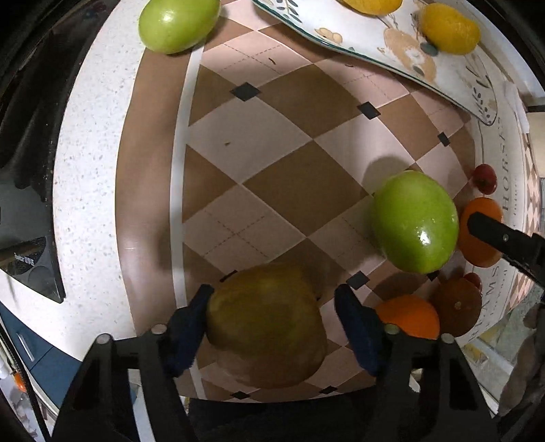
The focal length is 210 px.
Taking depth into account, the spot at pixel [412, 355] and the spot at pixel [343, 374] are 12 centimeters apart.
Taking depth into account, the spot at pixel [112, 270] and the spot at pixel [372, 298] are 19 centimeters apart.
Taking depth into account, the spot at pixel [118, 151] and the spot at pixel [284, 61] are 12 centimeters apart.
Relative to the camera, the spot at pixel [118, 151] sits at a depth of 11 centimeters.
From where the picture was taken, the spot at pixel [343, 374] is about 14 centimeters away.
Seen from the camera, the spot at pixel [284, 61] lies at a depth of 11 centimeters.
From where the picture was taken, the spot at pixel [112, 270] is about 11 centimeters away.
